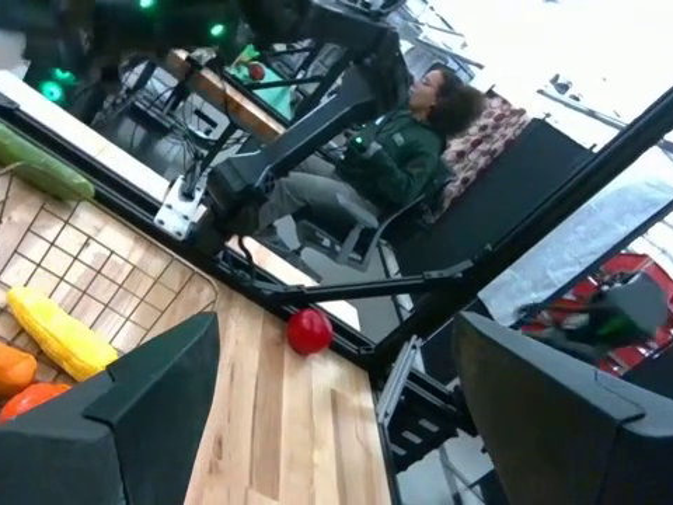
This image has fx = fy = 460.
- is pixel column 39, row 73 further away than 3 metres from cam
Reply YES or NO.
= NO.
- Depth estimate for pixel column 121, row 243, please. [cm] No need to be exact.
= 58
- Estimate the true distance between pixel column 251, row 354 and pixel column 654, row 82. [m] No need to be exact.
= 4.20
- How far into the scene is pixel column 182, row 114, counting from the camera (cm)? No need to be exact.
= 276
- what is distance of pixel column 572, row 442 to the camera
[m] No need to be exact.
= 0.07
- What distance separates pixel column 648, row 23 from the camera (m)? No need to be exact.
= 3.53
